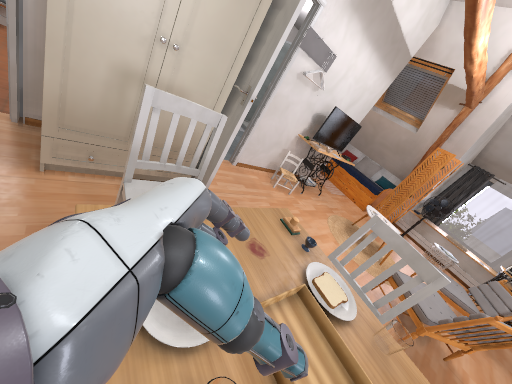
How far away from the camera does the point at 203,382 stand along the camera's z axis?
1.140ft

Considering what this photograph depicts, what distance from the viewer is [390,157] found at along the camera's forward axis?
16.131 feet

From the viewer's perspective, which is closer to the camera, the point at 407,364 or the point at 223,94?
the point at 407,364

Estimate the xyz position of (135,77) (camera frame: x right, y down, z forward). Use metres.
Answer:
(-0.727, -0.690, 1.247)

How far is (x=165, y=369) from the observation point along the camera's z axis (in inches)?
13.21

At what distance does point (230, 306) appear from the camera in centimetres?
9.8

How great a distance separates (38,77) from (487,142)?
645.2cm

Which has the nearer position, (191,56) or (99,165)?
(191,56)

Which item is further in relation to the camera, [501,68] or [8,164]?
[501,68]

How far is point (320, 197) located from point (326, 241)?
4.519 ft

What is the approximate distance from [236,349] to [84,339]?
3.00 inches

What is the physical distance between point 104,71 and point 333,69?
8.512 ft

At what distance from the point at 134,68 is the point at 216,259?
4.989 feet

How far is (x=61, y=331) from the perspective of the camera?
0.05m

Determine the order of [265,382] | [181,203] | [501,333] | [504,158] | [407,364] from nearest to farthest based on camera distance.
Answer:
[181,203] → [265,382] → [407,364] → [501,333] → [504,158]

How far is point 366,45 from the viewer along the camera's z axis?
2.71 m

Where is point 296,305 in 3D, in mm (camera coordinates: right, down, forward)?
(112, 314, 573)

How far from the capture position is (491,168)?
429.6cm

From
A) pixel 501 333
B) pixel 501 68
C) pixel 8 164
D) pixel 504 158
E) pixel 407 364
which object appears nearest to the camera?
pixel 407 364

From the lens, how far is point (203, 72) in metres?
1.42

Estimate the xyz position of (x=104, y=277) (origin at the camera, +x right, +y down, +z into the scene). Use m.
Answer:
(-0.045, 0.026, 0.062)

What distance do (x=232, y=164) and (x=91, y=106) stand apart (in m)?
1.84

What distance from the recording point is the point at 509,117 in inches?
134.74
